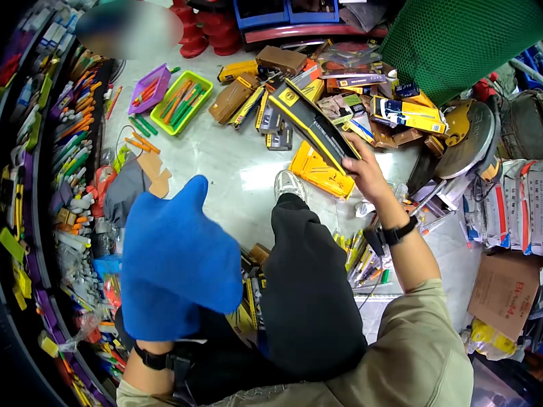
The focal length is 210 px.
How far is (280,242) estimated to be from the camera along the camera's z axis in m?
0.44

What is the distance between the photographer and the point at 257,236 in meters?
0.79

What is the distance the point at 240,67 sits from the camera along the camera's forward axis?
2.442 feet

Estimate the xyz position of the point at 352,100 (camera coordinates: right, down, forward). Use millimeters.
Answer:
(299, -390, 675)

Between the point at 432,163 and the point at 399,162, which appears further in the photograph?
the point at 399,162

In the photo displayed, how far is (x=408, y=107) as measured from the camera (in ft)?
1.85

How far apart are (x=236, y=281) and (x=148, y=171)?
0.79 metres

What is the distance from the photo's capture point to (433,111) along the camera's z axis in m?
0.56

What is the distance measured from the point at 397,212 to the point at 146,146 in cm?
102.9

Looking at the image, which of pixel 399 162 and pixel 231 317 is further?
pixel 399 162

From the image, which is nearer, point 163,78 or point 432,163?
point 432,163

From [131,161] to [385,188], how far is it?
3.403 ft

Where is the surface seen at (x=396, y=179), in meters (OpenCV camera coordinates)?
(0.552, -0.105, 0.806)

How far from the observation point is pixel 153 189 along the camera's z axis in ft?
2.71

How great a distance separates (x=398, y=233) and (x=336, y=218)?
43.3 centimetres

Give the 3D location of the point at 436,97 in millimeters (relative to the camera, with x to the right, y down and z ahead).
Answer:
(605, -397, 517)

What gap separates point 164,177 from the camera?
0.84m

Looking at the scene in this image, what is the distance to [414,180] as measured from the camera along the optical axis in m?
0.71

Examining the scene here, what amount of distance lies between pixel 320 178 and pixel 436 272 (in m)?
0.51

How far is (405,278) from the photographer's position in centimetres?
33.8

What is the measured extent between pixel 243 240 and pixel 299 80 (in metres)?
0.64
